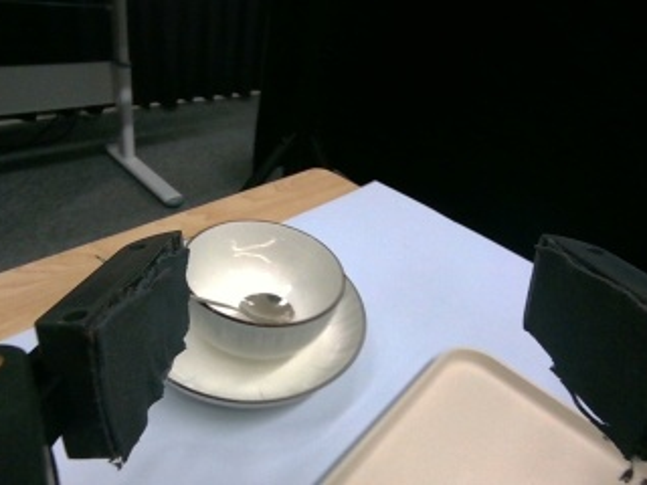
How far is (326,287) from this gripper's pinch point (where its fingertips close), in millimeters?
215

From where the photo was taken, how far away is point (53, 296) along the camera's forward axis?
367 mm

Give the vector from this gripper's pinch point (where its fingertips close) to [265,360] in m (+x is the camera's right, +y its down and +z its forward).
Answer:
(-0.049, 0.076, 0.196)

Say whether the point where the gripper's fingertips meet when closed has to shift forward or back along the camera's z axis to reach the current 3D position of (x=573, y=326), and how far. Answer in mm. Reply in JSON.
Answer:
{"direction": "back", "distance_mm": 27}

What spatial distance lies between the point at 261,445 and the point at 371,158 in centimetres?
126.9

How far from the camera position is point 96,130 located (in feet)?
6.537

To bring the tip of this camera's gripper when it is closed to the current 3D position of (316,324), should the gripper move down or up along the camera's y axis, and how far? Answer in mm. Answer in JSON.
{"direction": "down", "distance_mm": 45}

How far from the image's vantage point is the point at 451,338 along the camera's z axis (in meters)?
0.392

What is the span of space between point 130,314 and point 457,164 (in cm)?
126.1

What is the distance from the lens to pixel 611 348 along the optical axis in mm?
77

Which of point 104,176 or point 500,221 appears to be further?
point 104,176

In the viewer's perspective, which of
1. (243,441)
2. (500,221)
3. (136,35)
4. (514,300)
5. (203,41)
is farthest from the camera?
(203,41)

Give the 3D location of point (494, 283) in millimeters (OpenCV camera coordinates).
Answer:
(184, 45, 475)

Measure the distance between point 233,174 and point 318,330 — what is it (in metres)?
1.695

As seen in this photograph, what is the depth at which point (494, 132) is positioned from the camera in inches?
45.10

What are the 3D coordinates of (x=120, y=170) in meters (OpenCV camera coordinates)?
(-0.820, -0.289, 1.755)

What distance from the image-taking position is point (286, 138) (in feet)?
5.222

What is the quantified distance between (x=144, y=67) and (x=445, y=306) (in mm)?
2187

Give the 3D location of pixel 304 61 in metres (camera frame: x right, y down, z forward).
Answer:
(-0.062, -0.586, 1.419)

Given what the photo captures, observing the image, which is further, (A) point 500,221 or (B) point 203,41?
(B) point 203,41

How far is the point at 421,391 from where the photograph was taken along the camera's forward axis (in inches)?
12.93

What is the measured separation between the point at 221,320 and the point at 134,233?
0.248 metres

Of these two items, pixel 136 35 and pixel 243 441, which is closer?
pixel 243 441

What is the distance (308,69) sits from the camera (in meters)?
1.419

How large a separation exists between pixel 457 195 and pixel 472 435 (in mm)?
1034

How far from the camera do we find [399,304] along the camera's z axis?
417 mm

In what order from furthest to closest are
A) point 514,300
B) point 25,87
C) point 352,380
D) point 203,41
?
point 203,41, point 25,87, point 514,300, point 352,380
